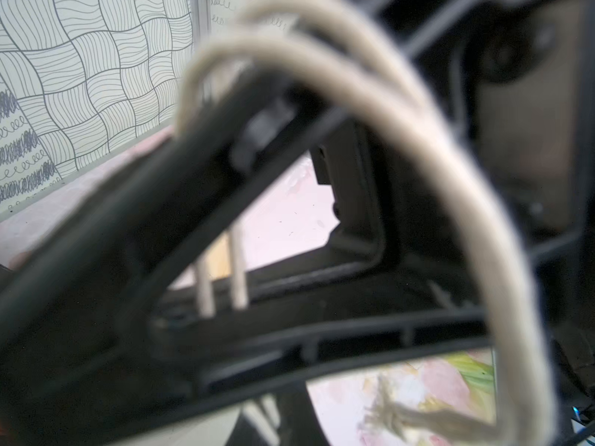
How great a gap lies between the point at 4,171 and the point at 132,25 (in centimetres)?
31.7

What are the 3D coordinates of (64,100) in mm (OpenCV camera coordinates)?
(-386, -190, 378)

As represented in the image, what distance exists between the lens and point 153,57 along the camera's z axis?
0.497 m

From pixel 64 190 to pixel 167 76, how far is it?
1.060 feet

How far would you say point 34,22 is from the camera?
30.9 cm

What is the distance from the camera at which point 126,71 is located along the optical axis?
1.492ft

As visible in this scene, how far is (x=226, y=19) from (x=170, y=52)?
0.476 ft

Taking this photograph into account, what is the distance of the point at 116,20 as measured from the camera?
0.404m

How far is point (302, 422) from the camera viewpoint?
6.3 cm

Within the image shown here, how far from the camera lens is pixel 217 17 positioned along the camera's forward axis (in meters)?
0.554

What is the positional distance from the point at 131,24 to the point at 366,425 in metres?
0.691

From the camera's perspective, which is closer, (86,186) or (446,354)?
(446,354)

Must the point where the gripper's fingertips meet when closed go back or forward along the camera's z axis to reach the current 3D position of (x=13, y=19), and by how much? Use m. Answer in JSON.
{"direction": "forward", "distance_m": 0.193}

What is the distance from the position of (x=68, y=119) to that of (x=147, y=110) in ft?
0.548

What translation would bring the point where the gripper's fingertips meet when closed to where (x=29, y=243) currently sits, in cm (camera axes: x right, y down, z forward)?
(-37.5, -2.0, 23.0)

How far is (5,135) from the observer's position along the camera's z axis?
326 mm

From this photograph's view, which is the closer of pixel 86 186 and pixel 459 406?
pixel 459 406

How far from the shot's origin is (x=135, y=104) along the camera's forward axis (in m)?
0.501

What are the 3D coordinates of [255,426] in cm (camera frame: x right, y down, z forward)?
(-1.1, 4.6, 6.1)

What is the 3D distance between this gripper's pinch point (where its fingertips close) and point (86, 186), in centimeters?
48.8

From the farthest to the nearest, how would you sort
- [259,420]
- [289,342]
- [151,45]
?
[151,45] → [259,420] → [289,342]

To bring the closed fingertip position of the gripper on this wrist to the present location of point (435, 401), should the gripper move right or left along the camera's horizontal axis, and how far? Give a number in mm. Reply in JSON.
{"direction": "right", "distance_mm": 177}

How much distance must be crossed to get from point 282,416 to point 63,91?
54.3 centimetres

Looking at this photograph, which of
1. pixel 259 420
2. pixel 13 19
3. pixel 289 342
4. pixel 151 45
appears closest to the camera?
pixel 289 342

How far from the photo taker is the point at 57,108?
374mm

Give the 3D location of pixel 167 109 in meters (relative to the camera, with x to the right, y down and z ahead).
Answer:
(-0.323, -0.262, 0.588)

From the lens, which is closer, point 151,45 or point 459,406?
point 459,406
